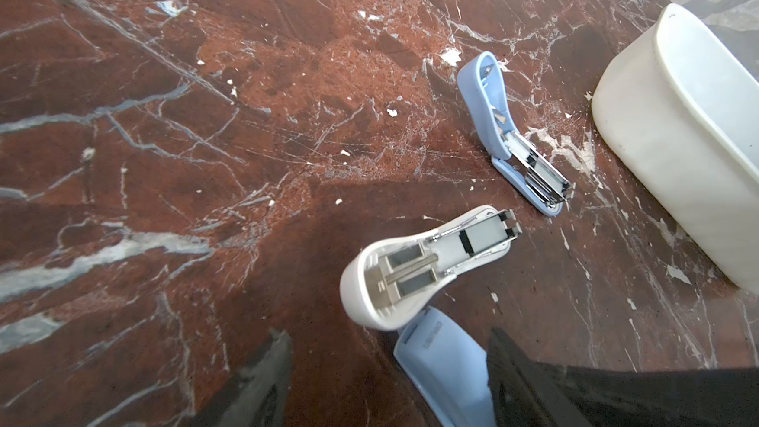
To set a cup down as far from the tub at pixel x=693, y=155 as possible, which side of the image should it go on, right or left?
left
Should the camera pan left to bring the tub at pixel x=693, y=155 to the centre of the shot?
no
